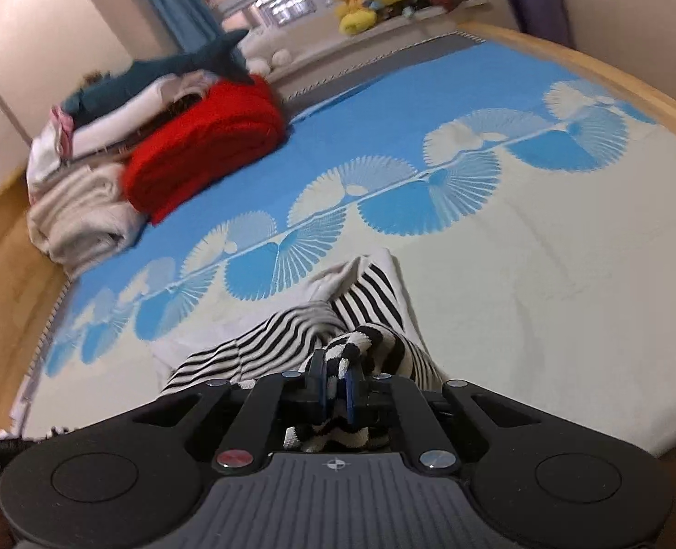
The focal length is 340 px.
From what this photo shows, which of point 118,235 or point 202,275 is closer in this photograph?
point 202,275

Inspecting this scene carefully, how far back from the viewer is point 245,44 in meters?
1.22

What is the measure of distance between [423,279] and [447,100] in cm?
56.1

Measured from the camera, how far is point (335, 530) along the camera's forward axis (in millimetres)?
40

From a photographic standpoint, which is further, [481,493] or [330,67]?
[330,67]

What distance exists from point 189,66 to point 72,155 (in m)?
0.57

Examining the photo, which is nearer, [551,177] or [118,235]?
[551,177]

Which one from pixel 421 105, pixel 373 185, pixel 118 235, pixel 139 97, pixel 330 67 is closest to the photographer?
pixel 373 185

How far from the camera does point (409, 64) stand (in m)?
1.04

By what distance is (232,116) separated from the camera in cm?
90.3

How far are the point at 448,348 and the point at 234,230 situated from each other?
0.58m

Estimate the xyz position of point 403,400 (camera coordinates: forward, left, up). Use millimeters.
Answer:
(84, -17, -32)

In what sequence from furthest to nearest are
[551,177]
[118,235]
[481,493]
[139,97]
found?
[118,235], [139,97], [551,177], [481,493]

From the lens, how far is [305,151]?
0.89m

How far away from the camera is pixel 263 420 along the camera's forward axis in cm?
7.1

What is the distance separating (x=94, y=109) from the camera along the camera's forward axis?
95.9cm

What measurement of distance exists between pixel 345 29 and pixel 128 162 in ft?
3.31

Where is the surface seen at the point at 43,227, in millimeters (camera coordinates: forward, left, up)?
(1067, 1265, 208)

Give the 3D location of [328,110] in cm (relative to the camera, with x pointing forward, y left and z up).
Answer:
(103.8, 3.2, 53.9)

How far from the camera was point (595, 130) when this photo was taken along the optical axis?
1.485ft

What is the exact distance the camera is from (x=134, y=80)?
0.94 meters

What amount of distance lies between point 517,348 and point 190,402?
1.097 feet

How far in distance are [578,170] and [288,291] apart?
1.673 feet
